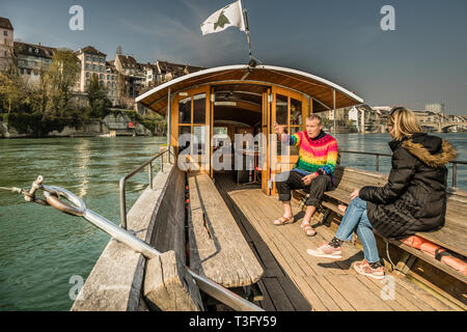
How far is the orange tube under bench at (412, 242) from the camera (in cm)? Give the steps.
Edges: (400, 240), (420, 248)
True size: about 19.2 cm
Apparent size = sqrt((420 - 400)^2 + (248 - 240)^2) = 22 px
Focal length: about 300 px
Distance = focal length * true size / apparent size = 300 * 19.2 / 22 = 261.8 cm
